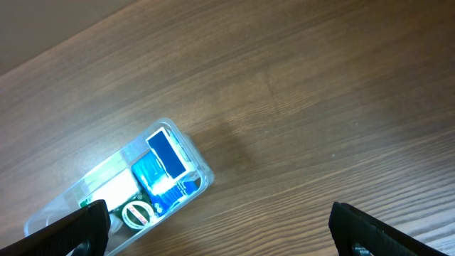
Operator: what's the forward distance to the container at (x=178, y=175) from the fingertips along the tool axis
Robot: 7.8 in.
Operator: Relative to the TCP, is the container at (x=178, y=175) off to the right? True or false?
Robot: False.
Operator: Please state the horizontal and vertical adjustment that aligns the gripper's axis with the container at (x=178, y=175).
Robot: 2.7 in left and 5.0 in down.
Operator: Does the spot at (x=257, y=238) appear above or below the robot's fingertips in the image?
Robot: Below.
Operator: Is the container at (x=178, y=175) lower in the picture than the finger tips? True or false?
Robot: False.
